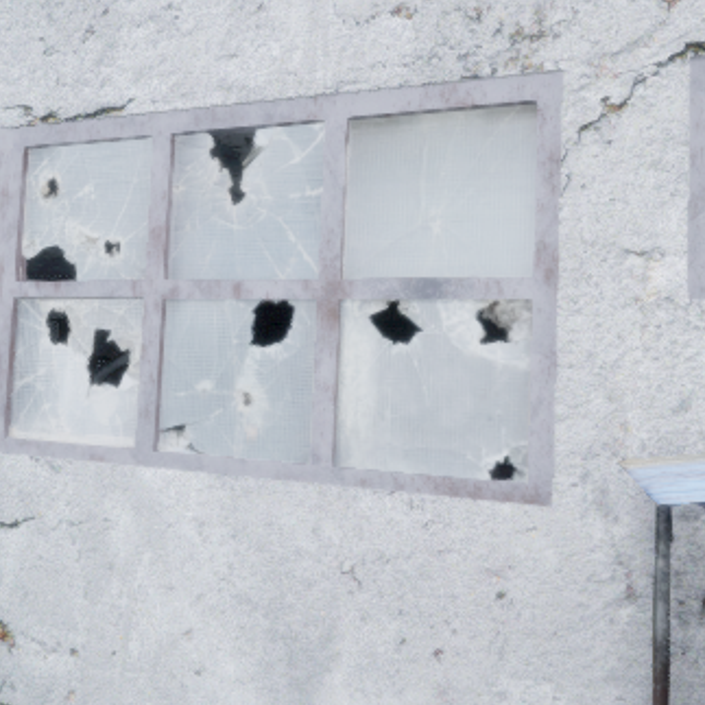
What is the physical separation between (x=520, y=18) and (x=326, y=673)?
13.5ft

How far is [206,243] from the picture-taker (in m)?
19.0

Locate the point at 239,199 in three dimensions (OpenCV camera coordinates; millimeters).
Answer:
(-2397, -3164, 14229)

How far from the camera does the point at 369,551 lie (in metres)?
4.27

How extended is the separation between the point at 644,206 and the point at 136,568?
3.89 meters

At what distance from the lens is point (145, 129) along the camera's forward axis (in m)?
4.89

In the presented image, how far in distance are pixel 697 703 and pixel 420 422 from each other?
1878cm

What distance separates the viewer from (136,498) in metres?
4.71

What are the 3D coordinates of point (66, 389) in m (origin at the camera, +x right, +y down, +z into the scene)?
(-8.00, 1.03, 18.81)

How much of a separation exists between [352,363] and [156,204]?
18.5 m

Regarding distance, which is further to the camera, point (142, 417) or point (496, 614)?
point (142, 417)

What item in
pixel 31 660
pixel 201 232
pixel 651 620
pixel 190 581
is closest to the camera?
pixel 651 620

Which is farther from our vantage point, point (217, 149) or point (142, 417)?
point (217, 149)

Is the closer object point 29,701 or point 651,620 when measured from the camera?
point 651,620

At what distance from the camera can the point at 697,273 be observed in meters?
3.92

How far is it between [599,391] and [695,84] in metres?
1.76

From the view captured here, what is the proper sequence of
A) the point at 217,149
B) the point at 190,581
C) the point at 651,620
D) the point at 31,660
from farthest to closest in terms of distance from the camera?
the point at 217,149, the point at 31,660, the point at 190,581, the point at 651,620

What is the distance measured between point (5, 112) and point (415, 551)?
444 cm

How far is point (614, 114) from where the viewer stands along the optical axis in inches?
159

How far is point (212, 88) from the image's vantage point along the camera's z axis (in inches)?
186

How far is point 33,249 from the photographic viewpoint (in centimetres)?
2089

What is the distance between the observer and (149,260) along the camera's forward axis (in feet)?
15.8

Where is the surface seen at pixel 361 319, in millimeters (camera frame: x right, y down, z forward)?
(191, -1096, 23243)
